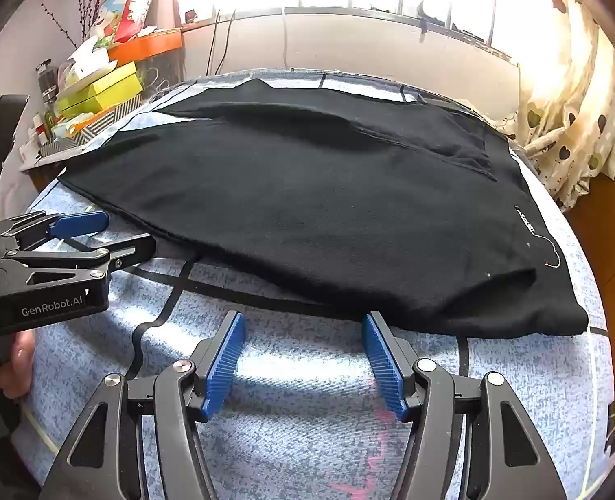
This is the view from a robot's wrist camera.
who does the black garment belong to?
i can't tell who owns it from a photo.

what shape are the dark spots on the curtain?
many of them look like hearts.

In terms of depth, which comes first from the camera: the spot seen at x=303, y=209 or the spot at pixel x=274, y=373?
the spot at pixel x=274, y=373

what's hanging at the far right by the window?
it's a cream curtain with a printed pattern.

